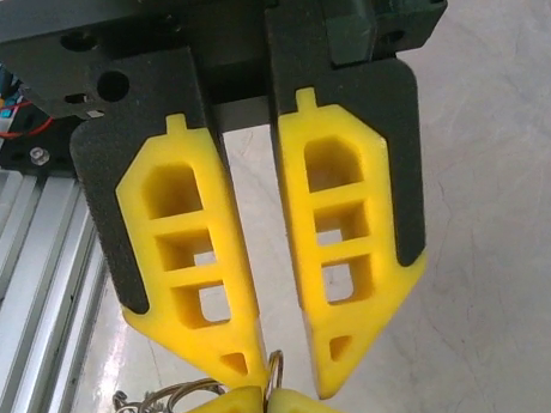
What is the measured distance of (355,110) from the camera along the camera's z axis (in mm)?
92

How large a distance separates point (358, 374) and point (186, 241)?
8.58 inches

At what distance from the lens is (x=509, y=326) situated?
297 millimetres

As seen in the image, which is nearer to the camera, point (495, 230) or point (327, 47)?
point (327, 47)

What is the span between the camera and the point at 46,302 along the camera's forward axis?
303 mm

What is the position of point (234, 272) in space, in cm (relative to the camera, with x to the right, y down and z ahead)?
(-0.8, 1.3, 9.5)

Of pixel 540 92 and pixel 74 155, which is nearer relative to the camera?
pixel 74 155

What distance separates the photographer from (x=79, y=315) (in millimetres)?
300

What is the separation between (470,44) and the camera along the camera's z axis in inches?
17.00

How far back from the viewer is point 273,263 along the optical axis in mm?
318

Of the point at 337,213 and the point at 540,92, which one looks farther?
the point at 540,92

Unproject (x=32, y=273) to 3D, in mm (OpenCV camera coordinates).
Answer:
(-166, 46, 312)

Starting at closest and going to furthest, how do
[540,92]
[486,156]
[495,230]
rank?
[495,230] < [486,156] < [540,92]

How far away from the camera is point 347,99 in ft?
0.30

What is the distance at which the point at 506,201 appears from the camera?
0.35 m

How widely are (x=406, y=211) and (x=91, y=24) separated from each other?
69 mm

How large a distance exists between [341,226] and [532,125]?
0.34m

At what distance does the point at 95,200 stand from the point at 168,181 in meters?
0.01

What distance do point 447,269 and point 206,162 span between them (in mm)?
265

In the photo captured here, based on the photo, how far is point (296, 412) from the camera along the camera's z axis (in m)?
0.08

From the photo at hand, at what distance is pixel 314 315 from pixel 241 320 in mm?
15

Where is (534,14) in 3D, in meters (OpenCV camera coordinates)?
(0.239, -0.176, 0.453)

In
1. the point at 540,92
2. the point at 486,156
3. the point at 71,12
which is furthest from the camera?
the point at 540,92
